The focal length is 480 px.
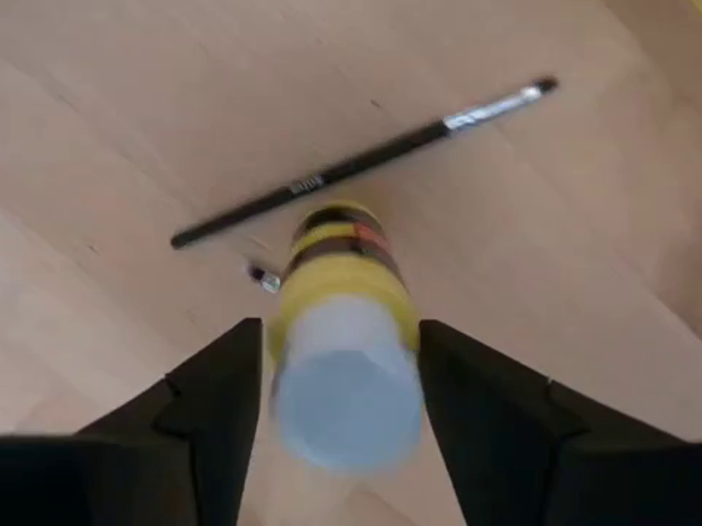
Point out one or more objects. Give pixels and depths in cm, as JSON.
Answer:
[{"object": "yellow white-capped paint bottle", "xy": [339, 328], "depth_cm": 8.4}]

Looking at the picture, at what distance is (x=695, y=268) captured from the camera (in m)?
0.18

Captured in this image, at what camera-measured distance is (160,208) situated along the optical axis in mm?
167

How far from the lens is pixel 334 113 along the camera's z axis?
0.16 metres

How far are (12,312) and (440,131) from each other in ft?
0.59

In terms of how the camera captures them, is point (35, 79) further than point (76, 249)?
No

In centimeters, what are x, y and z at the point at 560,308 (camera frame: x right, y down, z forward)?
(7.8, 1.7, 18.8)

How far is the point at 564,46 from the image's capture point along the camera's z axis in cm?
15.6

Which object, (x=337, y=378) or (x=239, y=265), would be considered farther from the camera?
(x=239, y=265)

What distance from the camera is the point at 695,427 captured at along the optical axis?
0.21 metres

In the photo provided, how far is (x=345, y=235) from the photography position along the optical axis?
0.401 ft

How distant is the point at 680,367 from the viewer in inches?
7.82

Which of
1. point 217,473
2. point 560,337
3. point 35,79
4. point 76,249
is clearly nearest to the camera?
point 217,473

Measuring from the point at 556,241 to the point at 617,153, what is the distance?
3.5 cm

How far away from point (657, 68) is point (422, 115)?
2.91 inches

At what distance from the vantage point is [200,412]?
63 millimetres

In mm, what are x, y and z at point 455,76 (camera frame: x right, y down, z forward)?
(33, -60, 157)

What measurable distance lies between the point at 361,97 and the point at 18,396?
7.44 inches
